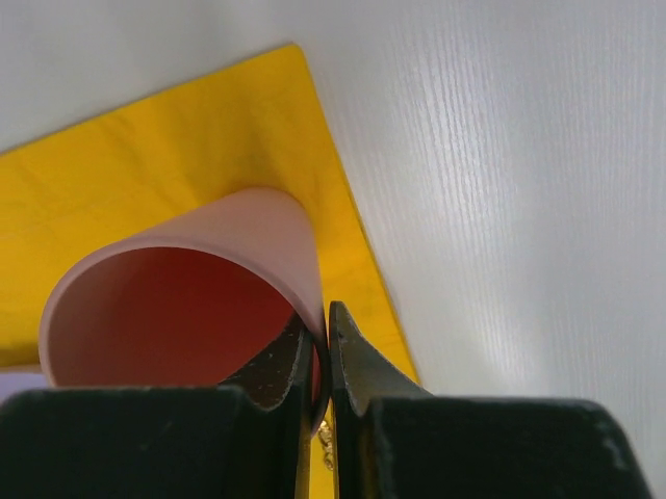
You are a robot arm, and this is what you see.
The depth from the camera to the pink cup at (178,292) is 18.0cm.
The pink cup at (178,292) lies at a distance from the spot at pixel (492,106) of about 18.0cm.
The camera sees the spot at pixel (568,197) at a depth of 23.4cm.
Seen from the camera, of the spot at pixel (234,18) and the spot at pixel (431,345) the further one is the spot at pixel (431,345).
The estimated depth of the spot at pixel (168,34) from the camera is 19.2cm.
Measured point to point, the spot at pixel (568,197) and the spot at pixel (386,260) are 11.1cm apart.
